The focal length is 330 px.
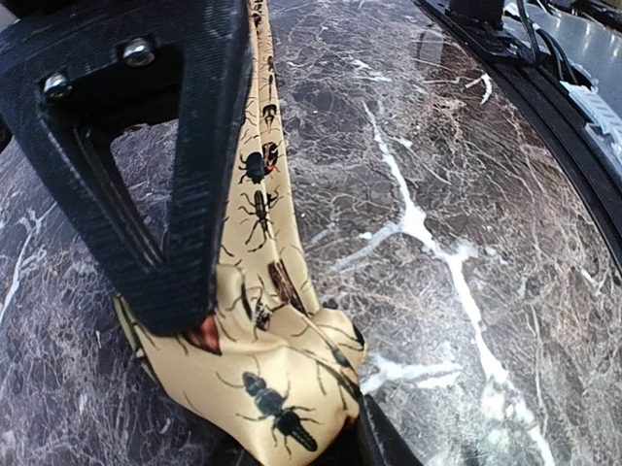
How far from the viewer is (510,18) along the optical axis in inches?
12.39

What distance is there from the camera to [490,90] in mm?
213

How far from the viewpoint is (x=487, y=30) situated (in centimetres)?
26.0

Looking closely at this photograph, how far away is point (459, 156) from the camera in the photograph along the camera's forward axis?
17.0cm

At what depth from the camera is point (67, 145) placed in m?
0.062

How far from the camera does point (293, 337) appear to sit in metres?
0.081

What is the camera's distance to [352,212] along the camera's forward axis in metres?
0.151

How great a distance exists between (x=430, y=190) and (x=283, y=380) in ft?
0.401

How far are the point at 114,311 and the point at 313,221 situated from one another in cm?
9.9

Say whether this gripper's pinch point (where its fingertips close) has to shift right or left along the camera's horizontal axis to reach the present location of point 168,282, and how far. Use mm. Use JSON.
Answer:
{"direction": "left", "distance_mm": 32}

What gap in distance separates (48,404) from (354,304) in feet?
0.460

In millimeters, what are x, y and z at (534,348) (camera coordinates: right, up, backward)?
(92, -45, -105)

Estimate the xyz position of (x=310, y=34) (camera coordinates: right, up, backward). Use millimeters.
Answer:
(8, 195, -286)

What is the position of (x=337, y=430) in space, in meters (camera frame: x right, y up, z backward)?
(0.009, -0.048, -0.071)

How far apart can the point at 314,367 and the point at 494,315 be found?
0.280ft

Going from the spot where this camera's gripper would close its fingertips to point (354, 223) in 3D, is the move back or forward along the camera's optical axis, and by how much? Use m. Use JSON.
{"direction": "forward", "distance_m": 0.055}

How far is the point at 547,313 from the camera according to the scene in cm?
11.3

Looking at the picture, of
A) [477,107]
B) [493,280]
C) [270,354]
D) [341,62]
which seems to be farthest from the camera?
[341,62]

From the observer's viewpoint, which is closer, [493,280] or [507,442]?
[507,442]

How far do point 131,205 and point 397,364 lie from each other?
101 mm

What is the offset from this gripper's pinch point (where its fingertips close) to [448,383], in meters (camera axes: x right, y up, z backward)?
(0.049, 0.001, -0.011)

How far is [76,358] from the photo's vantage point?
0.115 meters

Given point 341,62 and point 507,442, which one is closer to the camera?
point 507,442

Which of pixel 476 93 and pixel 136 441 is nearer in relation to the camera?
pixel 136 441

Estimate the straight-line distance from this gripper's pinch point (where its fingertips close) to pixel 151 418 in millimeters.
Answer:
61

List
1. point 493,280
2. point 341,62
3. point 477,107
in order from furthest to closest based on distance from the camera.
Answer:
point 341,62
point 477,107
point 493,280

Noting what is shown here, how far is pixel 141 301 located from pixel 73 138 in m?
0.043
